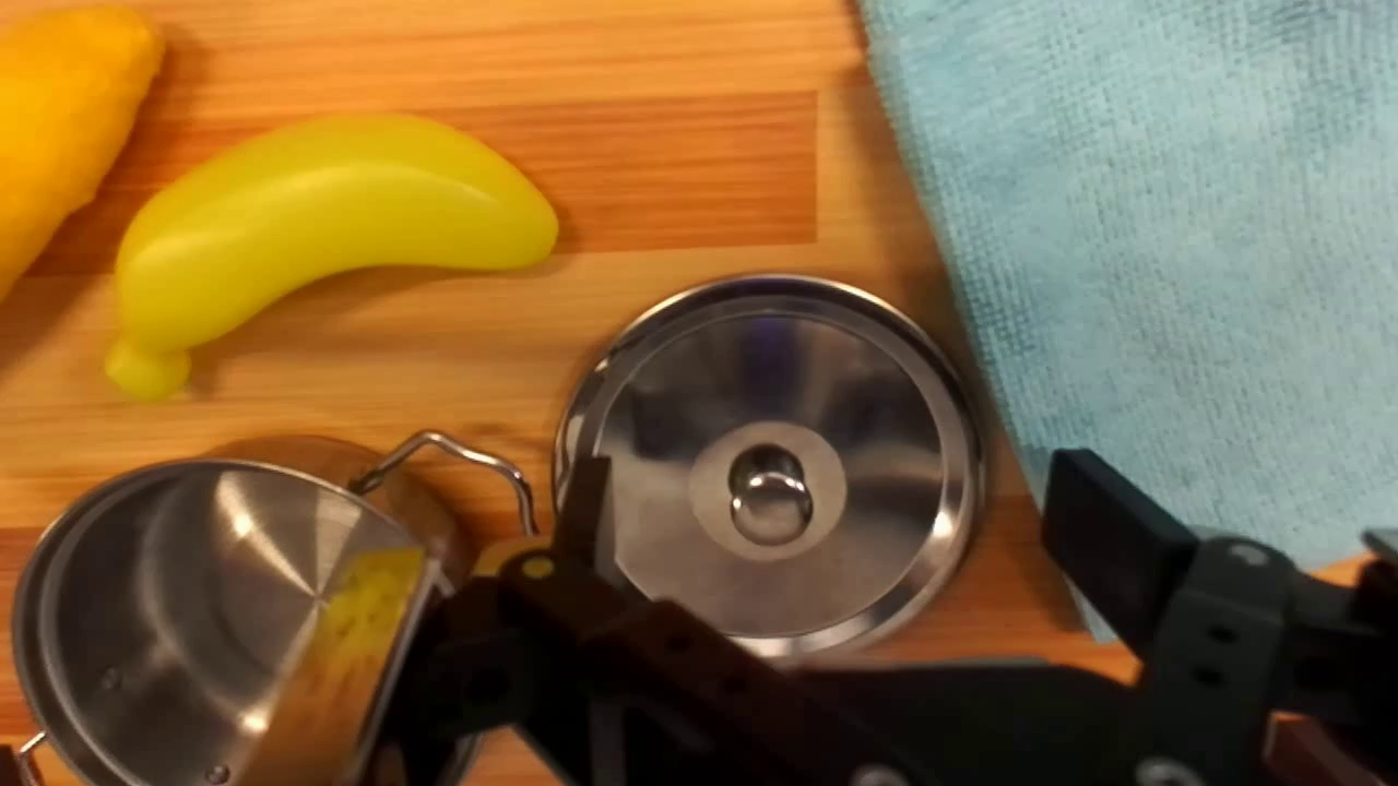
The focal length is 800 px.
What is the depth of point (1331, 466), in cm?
16.2
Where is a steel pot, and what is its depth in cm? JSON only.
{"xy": [181, 566], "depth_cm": 19.5}
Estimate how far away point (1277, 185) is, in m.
0.15
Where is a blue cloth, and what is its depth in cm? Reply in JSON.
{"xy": [1148, 140], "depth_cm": 15.0}
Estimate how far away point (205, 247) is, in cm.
15.2
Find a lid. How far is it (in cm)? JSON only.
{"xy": [769, 405], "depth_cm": 17.9}
